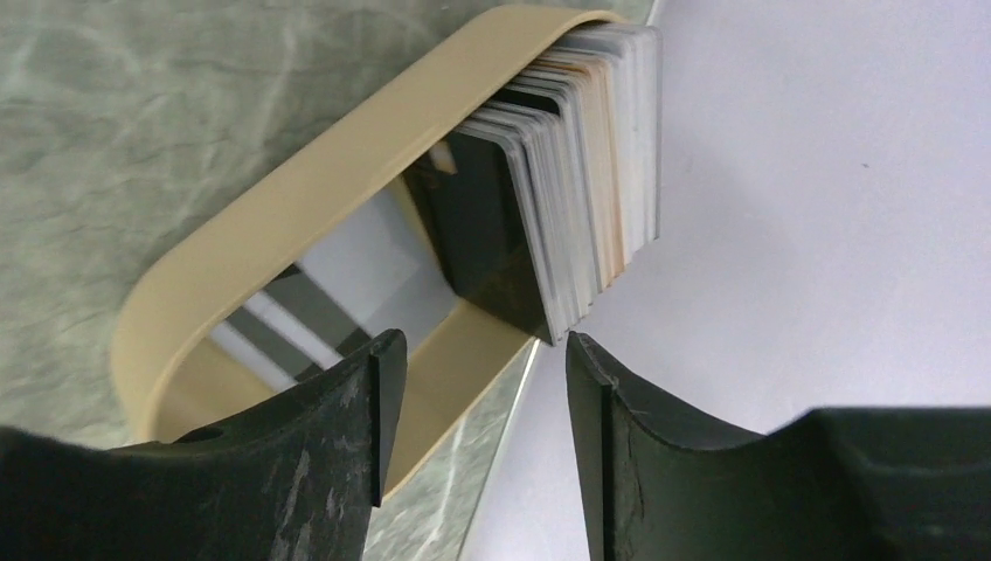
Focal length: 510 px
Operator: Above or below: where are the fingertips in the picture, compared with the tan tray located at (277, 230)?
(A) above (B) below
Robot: (B)
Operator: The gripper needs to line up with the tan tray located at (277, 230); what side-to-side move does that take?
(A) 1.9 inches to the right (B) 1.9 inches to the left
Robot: (B)
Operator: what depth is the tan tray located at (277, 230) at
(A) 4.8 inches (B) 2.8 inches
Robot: (A)
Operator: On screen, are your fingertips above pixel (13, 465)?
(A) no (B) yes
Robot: (B)
